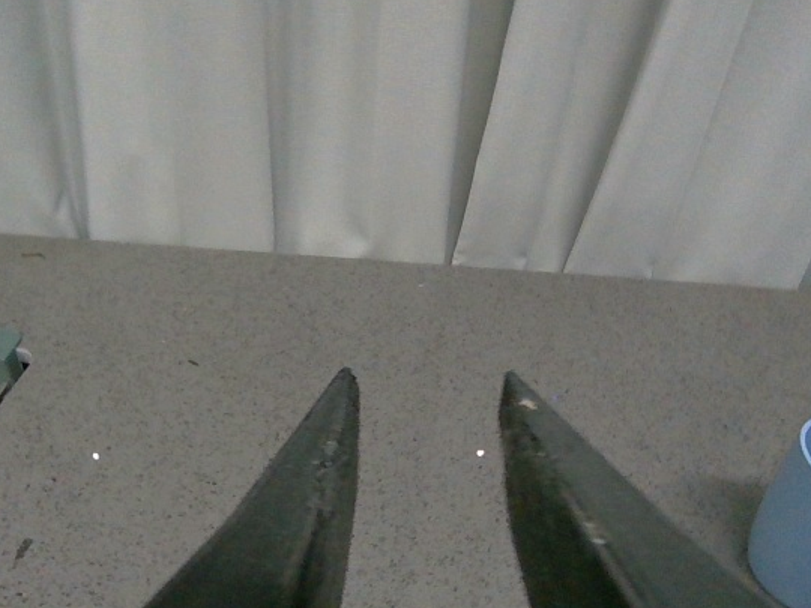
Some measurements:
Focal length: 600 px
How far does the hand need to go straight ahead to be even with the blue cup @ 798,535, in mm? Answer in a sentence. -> Looking down the gripper's axis, the fingertips are behind the blue cup @ 798,535 by 138 mm.
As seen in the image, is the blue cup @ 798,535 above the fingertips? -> No.
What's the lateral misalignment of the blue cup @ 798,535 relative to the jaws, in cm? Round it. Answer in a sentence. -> Relative to the jaws, the side-to-side position of the blue cup @ 798,535 is 23 cm to the right.
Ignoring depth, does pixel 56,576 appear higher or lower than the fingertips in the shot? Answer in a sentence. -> Pixel 56,576 is lower in the shot.
